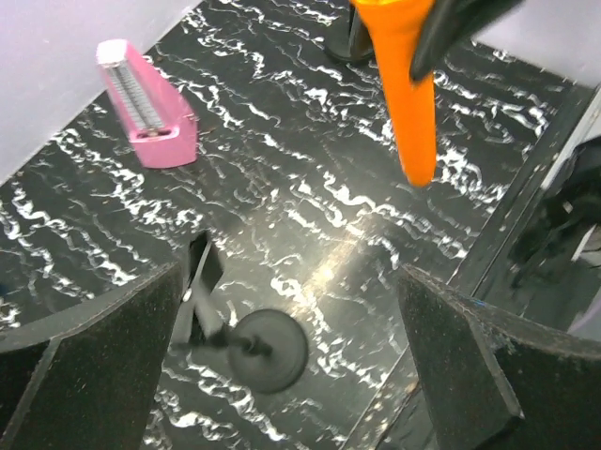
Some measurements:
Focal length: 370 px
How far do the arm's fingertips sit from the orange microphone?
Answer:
Roughly 14.5 centimeters.
